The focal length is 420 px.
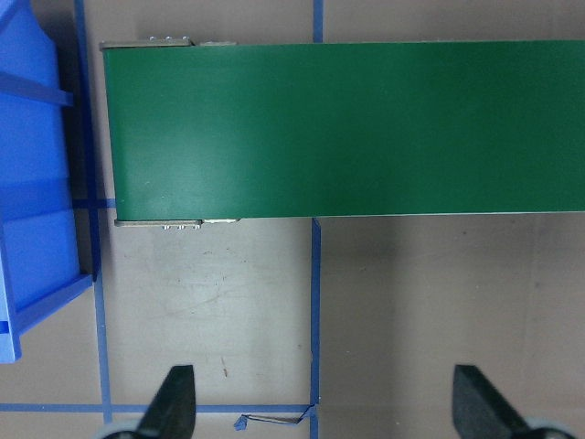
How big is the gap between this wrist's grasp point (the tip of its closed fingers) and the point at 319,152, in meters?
0.250

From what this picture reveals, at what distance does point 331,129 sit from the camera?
0.376 metres

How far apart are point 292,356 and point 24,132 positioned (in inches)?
13.65

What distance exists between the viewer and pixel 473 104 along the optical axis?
37.3cm

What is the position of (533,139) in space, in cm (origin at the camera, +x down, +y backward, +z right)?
(-7.3, -37.8, 21.3)

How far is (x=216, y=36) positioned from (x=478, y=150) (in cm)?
27.8

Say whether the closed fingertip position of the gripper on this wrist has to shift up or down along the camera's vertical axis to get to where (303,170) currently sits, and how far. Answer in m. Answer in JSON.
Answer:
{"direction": "up", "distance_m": 0.103}

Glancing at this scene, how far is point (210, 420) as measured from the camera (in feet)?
1.622

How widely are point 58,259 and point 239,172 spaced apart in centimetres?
20.7

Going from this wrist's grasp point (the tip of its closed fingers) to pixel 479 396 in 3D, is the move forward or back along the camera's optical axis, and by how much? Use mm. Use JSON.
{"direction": "back", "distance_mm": 36}

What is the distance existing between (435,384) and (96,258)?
1.337 ft

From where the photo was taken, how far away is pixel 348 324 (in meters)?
0.476

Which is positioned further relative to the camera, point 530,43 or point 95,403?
point 95,403

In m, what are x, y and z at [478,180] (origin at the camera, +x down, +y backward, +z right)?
(-0.037, -0.383, 0.166)

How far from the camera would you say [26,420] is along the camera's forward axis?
49.4 cm

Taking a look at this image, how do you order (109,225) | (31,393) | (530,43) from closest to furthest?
(530,43)
(109,225)
(31,393)

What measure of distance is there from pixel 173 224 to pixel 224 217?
0.156 feet

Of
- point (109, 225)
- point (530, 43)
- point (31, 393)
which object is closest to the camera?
point (530, 43)

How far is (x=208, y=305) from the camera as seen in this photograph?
0.473 m

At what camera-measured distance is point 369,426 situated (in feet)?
1.625

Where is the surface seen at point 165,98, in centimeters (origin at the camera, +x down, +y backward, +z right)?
(-10.8, -37.2, -11.3)

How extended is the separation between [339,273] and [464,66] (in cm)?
23.8

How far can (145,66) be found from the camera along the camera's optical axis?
0.368 meters

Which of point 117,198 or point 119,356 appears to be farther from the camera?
point 119,356

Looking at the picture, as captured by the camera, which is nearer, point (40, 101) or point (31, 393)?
point (40, 101)

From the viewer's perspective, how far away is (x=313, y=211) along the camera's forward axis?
1.266 feet

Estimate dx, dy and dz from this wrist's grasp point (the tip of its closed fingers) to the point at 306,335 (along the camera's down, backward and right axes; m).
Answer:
(0.071, -0.318, 0.001)
